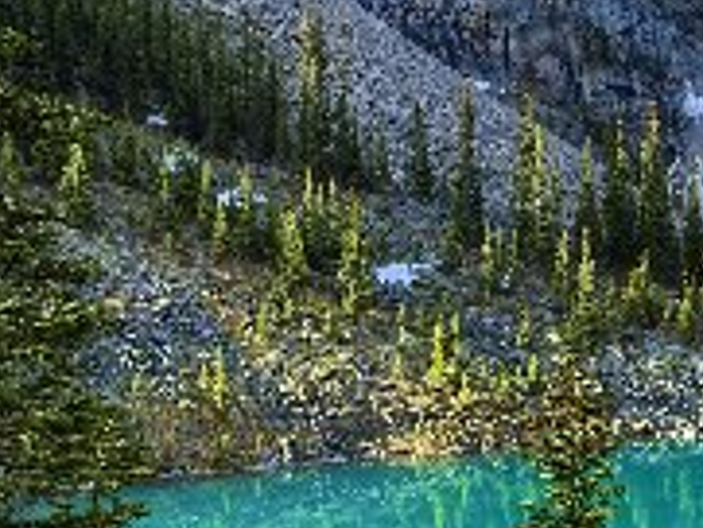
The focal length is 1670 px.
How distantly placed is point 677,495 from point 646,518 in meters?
6.12

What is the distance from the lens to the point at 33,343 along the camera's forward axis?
36.2 ft

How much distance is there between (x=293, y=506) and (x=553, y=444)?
51103mm

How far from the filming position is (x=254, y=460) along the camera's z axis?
261 ft

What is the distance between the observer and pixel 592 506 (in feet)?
77.4

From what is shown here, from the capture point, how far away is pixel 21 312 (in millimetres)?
10936

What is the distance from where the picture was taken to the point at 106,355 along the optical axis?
81140 mm

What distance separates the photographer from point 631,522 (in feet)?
235

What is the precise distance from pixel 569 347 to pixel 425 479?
56302 millimetres

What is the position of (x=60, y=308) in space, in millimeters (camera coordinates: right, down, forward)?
(-1941, 299, 11502)

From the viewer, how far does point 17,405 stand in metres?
10.7

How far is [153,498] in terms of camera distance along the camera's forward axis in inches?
2900

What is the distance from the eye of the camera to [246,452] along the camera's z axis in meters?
79.5

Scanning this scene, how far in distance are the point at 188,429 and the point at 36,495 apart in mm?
68540

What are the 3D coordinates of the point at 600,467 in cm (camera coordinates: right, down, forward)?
(355, 291, 2364)

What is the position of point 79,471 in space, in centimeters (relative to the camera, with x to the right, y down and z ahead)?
(-170, 131, 1077)

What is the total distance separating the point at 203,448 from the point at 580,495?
5634 centimetres
